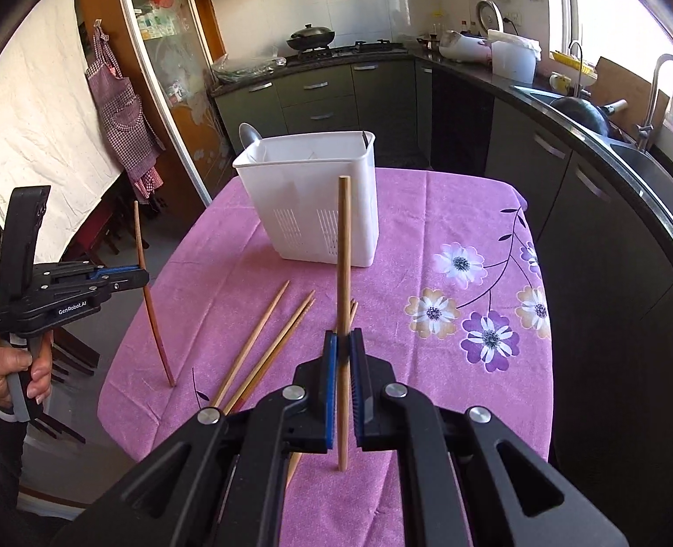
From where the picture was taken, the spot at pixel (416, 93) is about 55.5in away.
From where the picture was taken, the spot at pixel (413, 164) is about 67.1in away.
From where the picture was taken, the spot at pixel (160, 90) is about 31.2in away.
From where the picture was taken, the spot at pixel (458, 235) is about 13.9in away.
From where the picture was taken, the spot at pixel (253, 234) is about 16.6in away.
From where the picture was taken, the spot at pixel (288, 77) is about 51.0in away.
